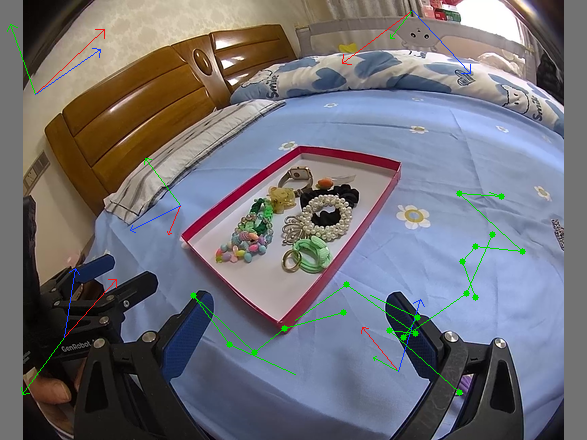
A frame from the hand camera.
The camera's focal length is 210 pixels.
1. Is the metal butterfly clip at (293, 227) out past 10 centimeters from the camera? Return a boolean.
true
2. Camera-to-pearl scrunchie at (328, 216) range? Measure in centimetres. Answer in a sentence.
The camera is 24.8 centimeters from the pearl scrunchie at (328, 216).
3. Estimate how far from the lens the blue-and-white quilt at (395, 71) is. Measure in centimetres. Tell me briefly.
Approximately 58.7 centimeters.
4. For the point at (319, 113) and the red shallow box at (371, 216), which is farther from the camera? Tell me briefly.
Looks like the point at (319, 113).
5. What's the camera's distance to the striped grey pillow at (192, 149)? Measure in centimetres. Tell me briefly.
Approximately 55.8 centimeters.
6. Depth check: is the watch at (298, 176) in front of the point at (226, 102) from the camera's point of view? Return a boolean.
true
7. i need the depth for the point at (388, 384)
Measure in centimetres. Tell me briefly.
Around 12.1 centimeters.
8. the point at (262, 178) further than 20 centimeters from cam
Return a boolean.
true
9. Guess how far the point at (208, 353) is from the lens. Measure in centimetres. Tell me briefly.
Somewhere near 16.9 centimeters.
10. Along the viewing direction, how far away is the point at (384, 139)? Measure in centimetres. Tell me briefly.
Estimated at 39.0 centimeters.
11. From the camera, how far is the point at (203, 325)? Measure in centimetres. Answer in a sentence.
I'd say 9.2 centimeters.
